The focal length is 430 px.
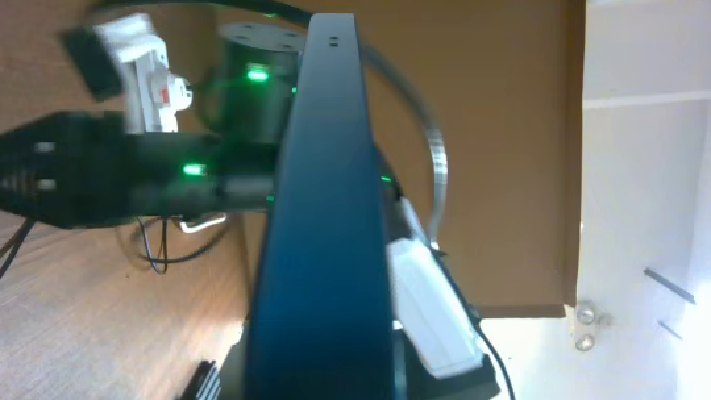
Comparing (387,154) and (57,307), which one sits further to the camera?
(387,154)

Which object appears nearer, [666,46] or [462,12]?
[462,12]

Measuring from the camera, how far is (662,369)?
2.61m

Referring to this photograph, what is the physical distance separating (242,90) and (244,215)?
83.3 cm

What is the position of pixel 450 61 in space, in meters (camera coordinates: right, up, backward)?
(0.206, 0.301, -0.933)

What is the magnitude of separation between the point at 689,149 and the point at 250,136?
9.291 ft

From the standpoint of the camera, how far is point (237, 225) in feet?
3.28

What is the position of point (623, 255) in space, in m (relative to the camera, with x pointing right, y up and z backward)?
(1.540, -0.322, -2.516)

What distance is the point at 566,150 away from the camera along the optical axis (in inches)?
37.41

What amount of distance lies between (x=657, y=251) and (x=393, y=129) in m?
2.29

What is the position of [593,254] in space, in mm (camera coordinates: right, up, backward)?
(1371, -316, -2522)

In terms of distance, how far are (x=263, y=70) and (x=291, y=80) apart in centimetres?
1.7

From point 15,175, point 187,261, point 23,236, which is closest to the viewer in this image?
point 15,175

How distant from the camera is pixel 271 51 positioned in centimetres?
23.7

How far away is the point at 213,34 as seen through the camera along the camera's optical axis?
36.11 inches

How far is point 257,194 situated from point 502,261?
0.84 m

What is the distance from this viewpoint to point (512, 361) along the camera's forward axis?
2657 millimetres

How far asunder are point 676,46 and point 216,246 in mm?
2458

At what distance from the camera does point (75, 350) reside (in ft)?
1.39

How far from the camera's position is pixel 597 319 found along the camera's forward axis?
2585 mm

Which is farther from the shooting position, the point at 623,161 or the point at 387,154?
the point at 623,161

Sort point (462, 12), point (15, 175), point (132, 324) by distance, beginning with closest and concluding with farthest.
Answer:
point (15, 175)
point (132, 324)
point (462, 12)

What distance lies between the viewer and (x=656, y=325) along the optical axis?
257.6 cm
